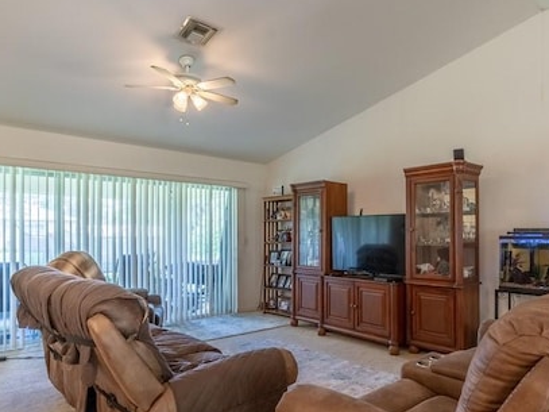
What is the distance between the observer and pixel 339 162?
5.62 metres

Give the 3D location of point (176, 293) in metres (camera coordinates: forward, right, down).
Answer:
(5.78, -1.35, 1.25)

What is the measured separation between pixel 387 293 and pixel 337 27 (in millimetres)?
2672

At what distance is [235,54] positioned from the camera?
3.83m

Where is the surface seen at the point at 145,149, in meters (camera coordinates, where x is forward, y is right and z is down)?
(5.69, -1.67, -0.73)

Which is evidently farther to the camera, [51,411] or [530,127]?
[530,127]

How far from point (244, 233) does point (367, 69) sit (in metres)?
3.35

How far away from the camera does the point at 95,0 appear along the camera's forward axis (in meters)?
3.10

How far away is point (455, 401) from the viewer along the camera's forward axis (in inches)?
71.3

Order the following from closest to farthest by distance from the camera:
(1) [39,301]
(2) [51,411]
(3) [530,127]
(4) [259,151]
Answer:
(1) [39,301] < (2) [51,411] < (3) [530,127] < (4) [259,151]

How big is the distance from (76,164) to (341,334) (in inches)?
149

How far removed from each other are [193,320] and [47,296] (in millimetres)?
3621

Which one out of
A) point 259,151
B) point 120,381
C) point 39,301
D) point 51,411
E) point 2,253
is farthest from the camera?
point 259,151

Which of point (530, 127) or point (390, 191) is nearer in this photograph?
point (530, 127)

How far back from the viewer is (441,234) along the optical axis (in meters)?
3.95

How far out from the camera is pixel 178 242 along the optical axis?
19.4 ft

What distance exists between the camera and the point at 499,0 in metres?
3.42

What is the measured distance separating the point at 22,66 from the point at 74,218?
6.15 ft

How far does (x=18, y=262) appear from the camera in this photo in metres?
4.76

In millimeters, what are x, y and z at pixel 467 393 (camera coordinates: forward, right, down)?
(1131, 602, 585)

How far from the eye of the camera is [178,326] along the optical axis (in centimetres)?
553

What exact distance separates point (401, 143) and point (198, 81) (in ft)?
8.46

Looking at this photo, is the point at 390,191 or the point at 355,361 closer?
the point at 355,361
